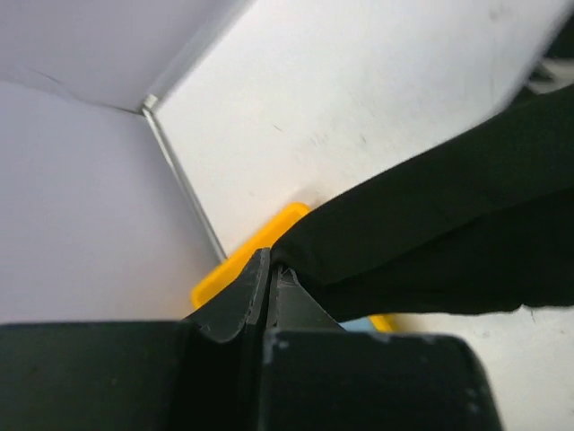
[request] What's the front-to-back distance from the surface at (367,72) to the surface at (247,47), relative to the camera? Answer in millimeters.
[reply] 89
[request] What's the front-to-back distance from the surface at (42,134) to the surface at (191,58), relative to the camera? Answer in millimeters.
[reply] 95
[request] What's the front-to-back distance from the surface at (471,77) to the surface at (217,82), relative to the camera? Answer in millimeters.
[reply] 180
